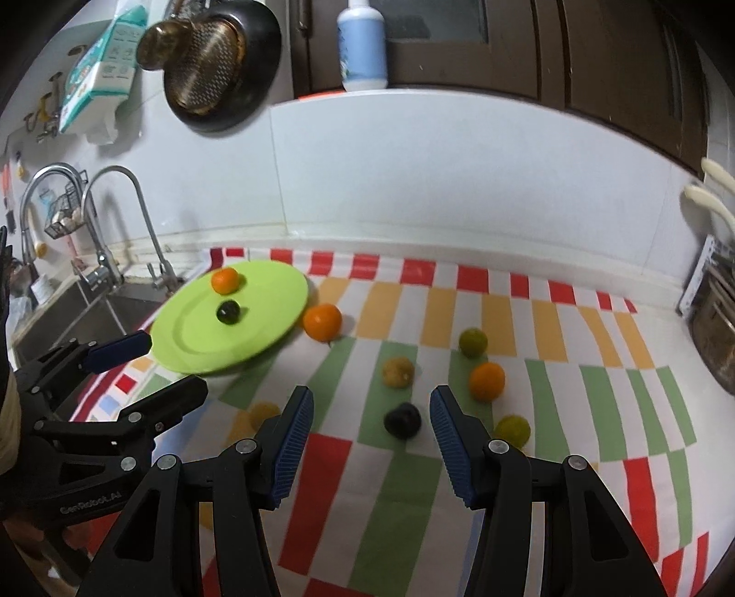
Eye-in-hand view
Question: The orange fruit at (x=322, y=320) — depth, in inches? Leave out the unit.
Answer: 10.6

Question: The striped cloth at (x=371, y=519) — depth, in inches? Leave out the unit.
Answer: 6.0

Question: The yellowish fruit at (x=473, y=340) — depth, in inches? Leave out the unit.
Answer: 9.9

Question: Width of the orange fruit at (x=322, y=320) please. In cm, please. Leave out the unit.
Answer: 3.9

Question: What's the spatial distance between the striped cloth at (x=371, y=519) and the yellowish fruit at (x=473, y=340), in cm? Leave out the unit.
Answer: 17.6

